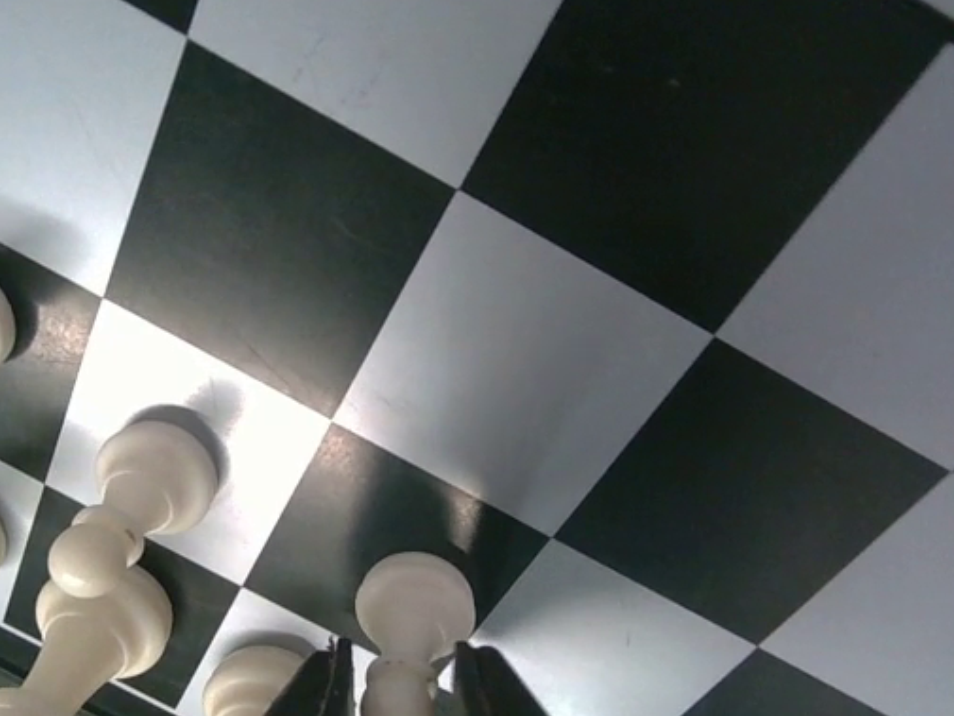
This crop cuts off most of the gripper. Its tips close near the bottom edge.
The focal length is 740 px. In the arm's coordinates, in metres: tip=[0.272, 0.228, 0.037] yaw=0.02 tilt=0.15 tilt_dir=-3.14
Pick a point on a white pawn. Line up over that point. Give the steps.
White pawn: at (416, 609)
Going straight down, the gripper lands at: (402, 684)
Error right in the image ≈ 0.001 m
Error up in the image ≈ 0.010 m
Image right, in the arm's axes = (cos(yaw), sin(yaw)) = (cos(0.02), sin(0.02)) = (1.000, 0.020)
Image up, in the arm's axes = (-sin(yaw), cos(yaw)) = (-0.020, 1.000)
Move = error right × image right + error up × image up = 0.001 × (1.000, 0.020) + 0.010 × (-0.020, 1.000) = (0.001, 0.010) m
Goal = tip + move = (0.272, 0.228) + (0.001, 0.010) = (0.273, 0.238) m
Distance to move = √(0.001² + 0.010²) = 0.010 m
Already lined up (within 0.02 m)? 0.010 < 0.02, so yes
